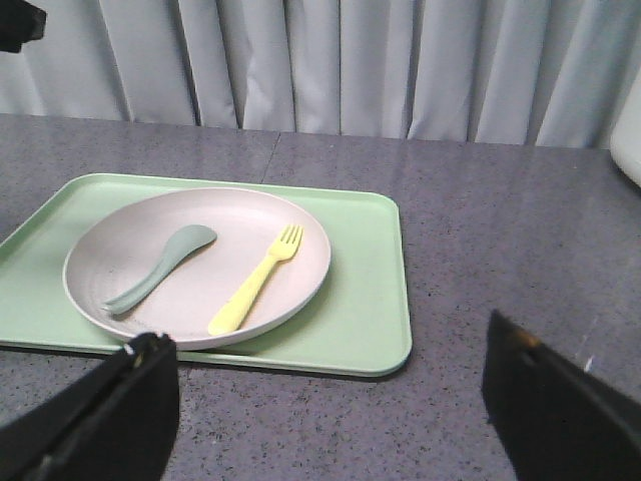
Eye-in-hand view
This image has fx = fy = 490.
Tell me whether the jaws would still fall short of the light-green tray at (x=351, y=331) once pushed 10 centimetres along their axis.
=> yes
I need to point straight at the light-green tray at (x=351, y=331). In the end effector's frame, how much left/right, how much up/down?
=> right by 2.3 centimetres / down by 14.8 centimetres
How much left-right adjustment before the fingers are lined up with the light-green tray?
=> right by 2.3 centimetres
